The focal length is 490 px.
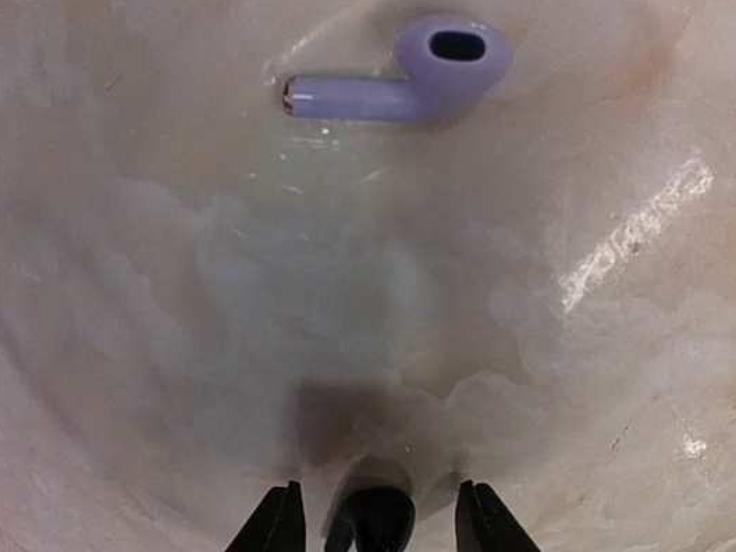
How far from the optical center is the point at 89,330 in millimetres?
96

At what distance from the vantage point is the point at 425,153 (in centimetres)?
7.4

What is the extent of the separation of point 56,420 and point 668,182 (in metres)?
0.151

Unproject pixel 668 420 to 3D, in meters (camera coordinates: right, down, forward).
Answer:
(0.064, 0.031, 0.089)

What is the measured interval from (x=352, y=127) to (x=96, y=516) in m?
0.141

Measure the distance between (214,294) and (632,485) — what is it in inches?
4.00

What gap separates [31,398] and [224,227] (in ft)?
0.274

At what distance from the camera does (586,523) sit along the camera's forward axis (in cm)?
10.3

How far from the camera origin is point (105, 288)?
91mm

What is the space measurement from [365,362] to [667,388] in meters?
0.062

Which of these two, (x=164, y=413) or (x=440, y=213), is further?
(x=164, y=413)

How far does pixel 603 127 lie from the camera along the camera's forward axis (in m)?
0.069

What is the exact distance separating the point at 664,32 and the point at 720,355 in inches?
2.50

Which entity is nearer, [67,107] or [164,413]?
[67,107]

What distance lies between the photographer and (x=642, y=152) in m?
0.069

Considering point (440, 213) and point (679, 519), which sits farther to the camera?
point (679, 519)

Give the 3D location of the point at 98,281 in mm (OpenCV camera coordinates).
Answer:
(-55, 1, 91)

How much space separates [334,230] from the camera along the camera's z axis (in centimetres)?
8.1

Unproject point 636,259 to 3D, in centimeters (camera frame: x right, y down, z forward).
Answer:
(4.6, -0.3, 7.6)

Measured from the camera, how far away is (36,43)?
0.072 metres

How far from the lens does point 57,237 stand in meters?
0.088
